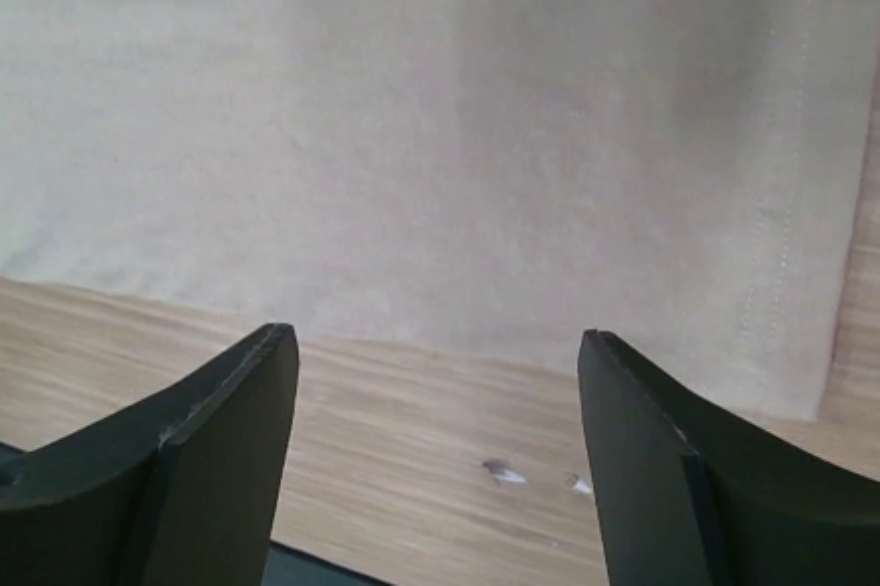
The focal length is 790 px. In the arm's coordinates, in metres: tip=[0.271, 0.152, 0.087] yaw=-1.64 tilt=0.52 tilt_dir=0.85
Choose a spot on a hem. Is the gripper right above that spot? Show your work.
Hem: pixel (832, 105)
Spot straight below the gripper: (554, 176)
Gap right in the picture ≈ 0.060 m
Gap up in the picture ≈ 0.030 m
Picture right, in the arm's axes = (cos(yaw), sin(yaw)) = (cos(-1.64), sin(-1.64)) = (-0.069, -0.998)
Picture up, in the arm's axes = (-sin(yaw), cos(yaw)) = (0.998, -0.069)
Move = gap right × picture right + gap up × picture up = 0.060 × (-0.069, -0.998) + 0.030 × (0.998, -0.069) = (0.026, -0.062) m
New position = tip + move = (0.271, 0.152) + (0.026, -0.062) = (0.297, 0.090) m
Distance to move = √(0.026² + (-0.062)²) = 0.067 m
Lined up (within 0.02 m)? 0.067 ≥ 0.02, so no
